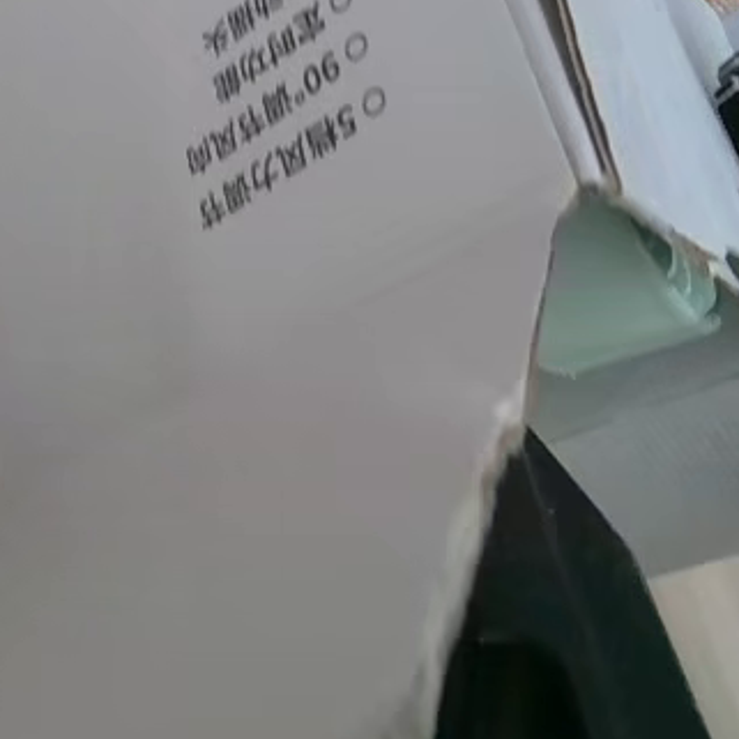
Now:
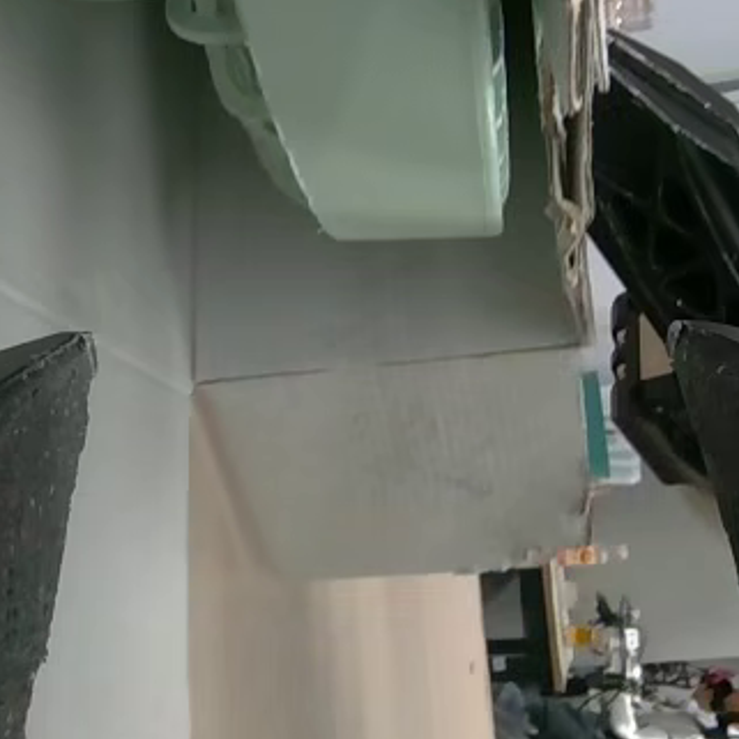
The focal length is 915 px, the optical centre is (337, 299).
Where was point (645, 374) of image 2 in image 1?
out of view
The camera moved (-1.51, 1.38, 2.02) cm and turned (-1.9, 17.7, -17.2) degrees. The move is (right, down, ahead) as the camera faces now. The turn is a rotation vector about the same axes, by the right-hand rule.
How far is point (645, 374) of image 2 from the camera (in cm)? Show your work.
Match in image 1: out of view, so can't triangulate
Depth ~ 18.7 cm
